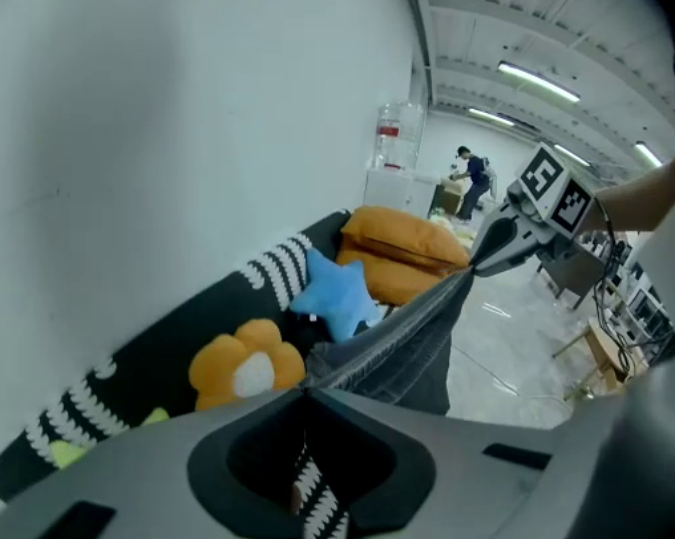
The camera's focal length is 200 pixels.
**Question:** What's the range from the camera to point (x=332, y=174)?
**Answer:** The z-distance from the camera to point (x=332, y=174) is 89.5 cm.

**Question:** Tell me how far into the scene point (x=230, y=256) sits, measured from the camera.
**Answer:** Point (x=230, y=256) sits 49.0 cm from the camera.

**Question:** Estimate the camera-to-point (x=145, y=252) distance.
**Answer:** The estimated depth of point (x=145, y=252) from the camera is 27.4 cm.

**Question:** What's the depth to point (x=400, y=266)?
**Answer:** The distance from the camera to point (x=400, y=266) is 88.6 cm.

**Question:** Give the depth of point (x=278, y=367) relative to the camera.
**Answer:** Point (x=278, y=367) is at a depth of 50.5 cm.

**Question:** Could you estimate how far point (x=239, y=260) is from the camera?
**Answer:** The estimated depth of point (x=239, y=260) from the camera is 52.7 cm.

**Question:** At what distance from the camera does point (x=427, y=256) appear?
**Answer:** Point (x=427, y=256) has a depth from the camera of 84.0 cm.

